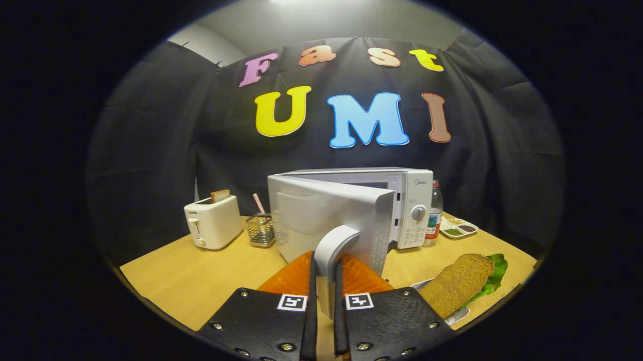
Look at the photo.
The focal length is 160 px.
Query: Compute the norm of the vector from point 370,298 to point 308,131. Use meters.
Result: Close to 0.720 m.
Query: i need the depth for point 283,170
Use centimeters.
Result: Estimated at 72.9 cm.
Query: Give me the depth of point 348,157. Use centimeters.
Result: Maybe 67.4 cm.
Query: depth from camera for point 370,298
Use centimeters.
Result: I'd say 6.1 cm.
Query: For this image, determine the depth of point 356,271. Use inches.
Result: Roughly 3.9 in from the viewpoint.
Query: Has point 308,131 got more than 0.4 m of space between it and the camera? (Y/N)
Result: Y.
